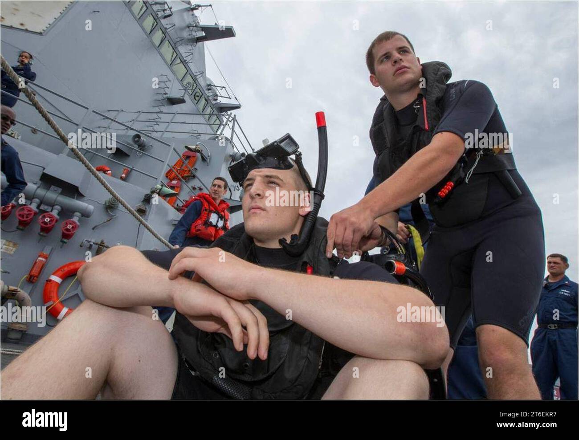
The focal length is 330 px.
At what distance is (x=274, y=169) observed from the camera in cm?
178

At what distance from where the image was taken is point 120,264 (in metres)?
1.09

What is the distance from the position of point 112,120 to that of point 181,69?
6.23 meters

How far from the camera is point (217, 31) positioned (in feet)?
39.6

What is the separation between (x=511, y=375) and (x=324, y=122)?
1276 mm

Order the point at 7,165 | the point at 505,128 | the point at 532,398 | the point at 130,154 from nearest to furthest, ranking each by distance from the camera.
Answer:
1. the point at 532,398
2. the point at 505,128
3. the point at 7,165
4. the point at 130,154

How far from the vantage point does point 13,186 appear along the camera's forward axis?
3.40m

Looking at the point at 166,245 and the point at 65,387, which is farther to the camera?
the point at 166,245

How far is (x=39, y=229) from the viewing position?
13.2 feet

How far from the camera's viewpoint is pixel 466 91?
5.03ft

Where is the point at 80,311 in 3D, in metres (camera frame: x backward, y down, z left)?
(-1.03, 0.28, 0.64)

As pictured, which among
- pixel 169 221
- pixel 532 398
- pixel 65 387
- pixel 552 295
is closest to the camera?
pixel 65 387

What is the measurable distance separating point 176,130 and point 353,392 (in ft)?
32.9

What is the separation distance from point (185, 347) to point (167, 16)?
11402mm

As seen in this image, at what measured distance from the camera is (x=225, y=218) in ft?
15.0

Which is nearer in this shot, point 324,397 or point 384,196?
point 324,397

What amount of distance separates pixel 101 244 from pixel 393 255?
4.25m

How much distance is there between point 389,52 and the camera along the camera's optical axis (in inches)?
73.7

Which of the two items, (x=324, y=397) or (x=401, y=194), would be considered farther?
(x=401, y=194)

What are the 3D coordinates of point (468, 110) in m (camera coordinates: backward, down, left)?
(-1.43, -0.47, -0.77)

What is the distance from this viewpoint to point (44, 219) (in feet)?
13.0

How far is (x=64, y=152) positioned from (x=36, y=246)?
2654 millimetres

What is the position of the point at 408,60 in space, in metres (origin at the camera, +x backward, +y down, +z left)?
(-1.83, -0.87, -0.65)
